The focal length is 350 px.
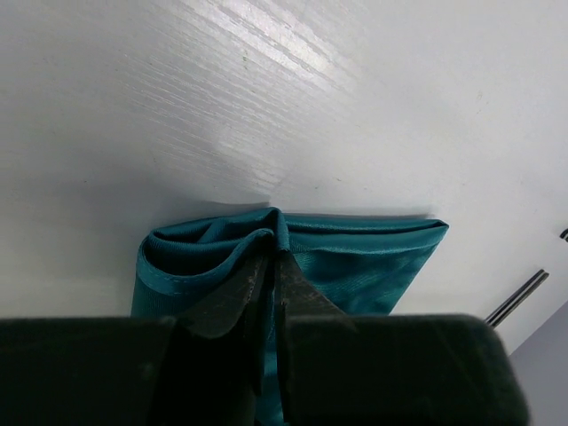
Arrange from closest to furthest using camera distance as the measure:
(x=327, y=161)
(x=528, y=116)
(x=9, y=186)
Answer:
(x=9, y=186) < (x=327, y=161) < (x=528, y=116)

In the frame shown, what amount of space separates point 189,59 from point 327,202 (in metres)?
0.086

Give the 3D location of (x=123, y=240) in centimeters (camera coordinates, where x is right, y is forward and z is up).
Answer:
(-5.7, 12.0, -0.8)

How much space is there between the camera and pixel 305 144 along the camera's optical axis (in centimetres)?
13.3

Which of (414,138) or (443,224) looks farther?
(443,224)

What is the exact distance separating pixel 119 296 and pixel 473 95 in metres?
0.179

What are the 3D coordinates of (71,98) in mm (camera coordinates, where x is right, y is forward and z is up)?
(-56, 89, 31)

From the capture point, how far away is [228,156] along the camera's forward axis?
0.120 metres

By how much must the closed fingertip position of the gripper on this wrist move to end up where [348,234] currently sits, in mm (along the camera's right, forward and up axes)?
(36, 19, 8)

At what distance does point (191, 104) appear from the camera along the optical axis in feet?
0.341

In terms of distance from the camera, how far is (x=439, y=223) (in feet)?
0.700

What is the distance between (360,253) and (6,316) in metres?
0.144

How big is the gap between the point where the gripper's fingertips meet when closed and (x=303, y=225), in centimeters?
1.9

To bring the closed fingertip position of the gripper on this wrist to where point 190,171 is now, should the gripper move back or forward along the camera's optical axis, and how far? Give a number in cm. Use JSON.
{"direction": "back", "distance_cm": 3.2}

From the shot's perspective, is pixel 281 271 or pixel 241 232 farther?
pixel 241 232

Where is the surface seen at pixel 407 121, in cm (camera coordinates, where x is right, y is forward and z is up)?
(5.3, 15.2, 4.2)

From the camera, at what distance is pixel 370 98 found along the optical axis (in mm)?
135

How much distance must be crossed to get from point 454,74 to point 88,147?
0.476 feet

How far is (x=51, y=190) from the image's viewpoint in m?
0.100

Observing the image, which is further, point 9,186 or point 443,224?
point 443,224

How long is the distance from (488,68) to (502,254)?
20.8 cm

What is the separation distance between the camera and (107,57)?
3.44 inches

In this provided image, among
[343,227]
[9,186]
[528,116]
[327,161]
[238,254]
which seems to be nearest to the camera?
[9,186]

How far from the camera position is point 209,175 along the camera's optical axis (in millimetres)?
121

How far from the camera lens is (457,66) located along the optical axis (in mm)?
146

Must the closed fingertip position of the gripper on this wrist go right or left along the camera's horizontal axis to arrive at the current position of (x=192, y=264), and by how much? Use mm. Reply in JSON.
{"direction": "left", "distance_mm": 28}

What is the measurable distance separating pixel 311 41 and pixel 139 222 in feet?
0.271
